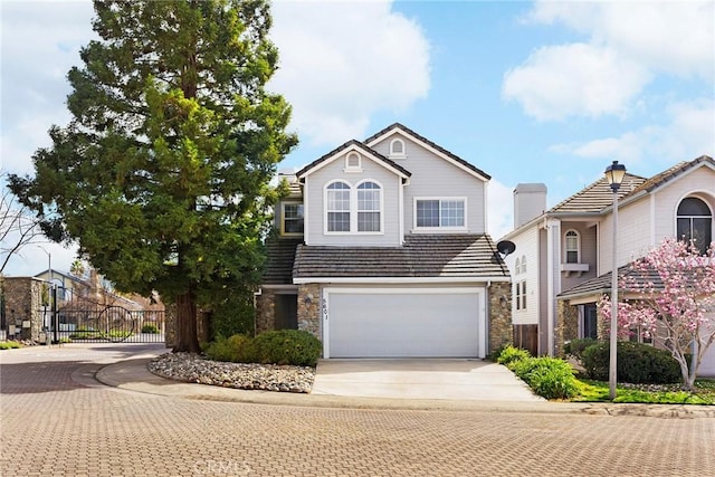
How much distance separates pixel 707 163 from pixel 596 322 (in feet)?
20.7

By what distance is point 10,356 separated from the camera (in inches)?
1069

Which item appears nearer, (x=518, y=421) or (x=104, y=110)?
(x=518, y=421)

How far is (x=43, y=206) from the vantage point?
25500 millimetres

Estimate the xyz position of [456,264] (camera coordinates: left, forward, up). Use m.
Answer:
(-3.34, 25.45, -0.87)

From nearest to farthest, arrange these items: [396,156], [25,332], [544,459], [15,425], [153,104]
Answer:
[544,459]
[15,425]
[153,104]
[396,156]
[25,332]

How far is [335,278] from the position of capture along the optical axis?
80.5 ft

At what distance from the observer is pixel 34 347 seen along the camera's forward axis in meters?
32.2

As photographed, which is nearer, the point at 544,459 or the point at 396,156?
the point at 544,459

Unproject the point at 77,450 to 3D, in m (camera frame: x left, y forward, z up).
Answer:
(4.08, 10.98, -3.09)

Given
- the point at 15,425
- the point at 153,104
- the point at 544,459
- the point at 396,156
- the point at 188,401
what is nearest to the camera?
the point at 544,459

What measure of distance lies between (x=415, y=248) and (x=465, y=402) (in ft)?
31.4

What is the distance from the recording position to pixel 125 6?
24234 millimetres

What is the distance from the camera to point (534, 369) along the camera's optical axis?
67.2ft

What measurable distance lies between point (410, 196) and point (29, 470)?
19.5 meters

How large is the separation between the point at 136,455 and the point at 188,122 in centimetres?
1367

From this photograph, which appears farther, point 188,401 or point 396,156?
point 396,156

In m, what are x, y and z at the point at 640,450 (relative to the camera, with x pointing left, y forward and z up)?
(-4.50, 11.98, -3.38)

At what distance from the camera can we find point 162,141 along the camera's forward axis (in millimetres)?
22078

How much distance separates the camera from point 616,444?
41.0 ft

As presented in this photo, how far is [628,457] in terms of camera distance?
11.4 meters

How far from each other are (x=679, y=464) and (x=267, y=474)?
6.04 meters

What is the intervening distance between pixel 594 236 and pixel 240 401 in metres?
17.2
